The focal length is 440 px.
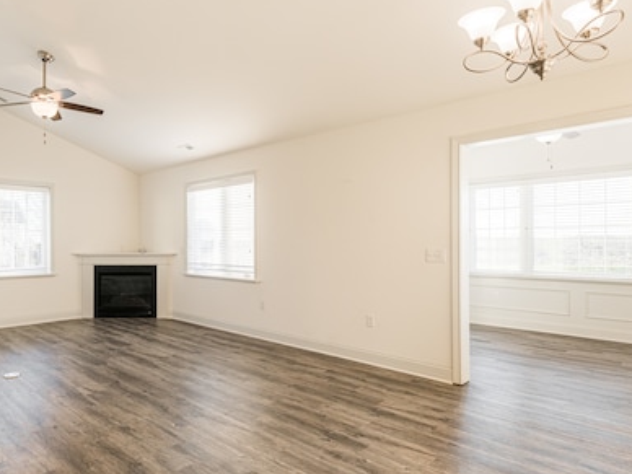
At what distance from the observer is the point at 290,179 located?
5.46 meters

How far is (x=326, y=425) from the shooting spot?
10.1 ft

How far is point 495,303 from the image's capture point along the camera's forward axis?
7.07m

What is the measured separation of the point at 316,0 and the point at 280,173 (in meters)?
2.62

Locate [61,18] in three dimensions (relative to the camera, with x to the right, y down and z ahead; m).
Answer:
(-2.28, -1.94, 3.63)

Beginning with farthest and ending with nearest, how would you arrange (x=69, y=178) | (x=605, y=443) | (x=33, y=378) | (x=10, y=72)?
(x=69, y=178) > (x=10, y=72) > (x=33, y=378) > (x=605, y=443)

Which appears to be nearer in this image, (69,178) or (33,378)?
(33,378)

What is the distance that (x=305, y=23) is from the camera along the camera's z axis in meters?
3.37

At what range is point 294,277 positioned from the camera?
5412 millimetres

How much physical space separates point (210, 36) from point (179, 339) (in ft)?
12.1

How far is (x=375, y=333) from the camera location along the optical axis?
4.68 metres

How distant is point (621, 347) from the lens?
5807 mm

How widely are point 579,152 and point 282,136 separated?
4062mm

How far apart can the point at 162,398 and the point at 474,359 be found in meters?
3.40

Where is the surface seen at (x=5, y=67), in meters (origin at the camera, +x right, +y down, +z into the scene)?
(-3.62, -1.98, 4.64)

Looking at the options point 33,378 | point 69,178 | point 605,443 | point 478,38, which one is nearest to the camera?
point 478,38

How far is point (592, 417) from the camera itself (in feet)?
11.6

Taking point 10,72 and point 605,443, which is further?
point 10,72

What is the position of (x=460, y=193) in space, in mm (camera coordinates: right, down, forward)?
(1245, -390, 4181)

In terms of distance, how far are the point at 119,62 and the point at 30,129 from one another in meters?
3.15

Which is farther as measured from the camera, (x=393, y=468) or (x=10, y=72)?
(x=10, y=72)

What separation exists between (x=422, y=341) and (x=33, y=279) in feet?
18.7

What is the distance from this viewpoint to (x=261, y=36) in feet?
11.7
